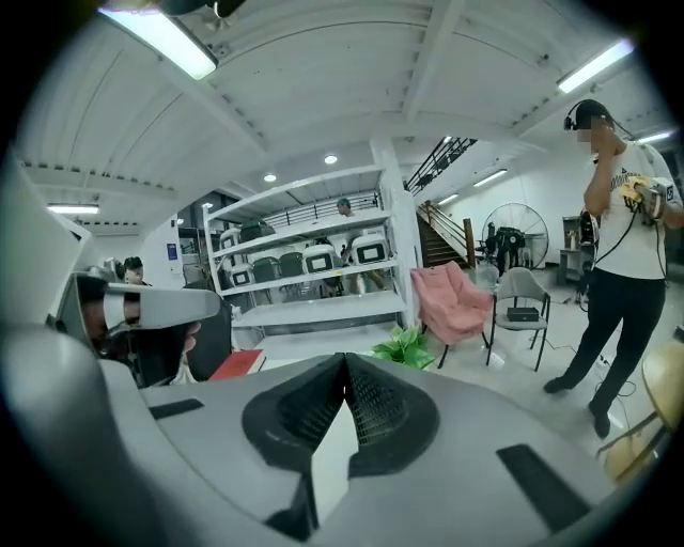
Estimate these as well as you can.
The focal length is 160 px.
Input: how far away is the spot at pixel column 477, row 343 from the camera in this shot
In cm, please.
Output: 142.1 centimeters
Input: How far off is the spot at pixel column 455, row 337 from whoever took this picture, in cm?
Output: 120.5 centimeters
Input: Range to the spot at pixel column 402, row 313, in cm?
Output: 196.7 centimeters
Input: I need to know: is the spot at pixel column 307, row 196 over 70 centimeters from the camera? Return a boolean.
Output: True
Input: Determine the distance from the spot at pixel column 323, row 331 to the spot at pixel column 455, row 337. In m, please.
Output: 1.659 meters
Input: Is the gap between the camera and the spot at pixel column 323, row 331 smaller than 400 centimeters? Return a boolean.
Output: True
